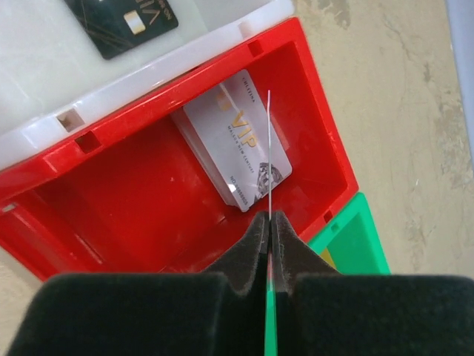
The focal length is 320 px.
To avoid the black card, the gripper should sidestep right.
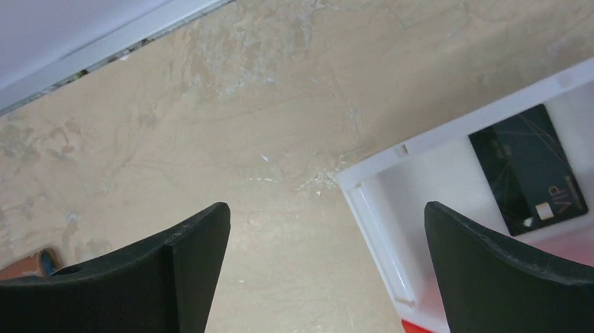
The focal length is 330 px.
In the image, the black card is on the right.
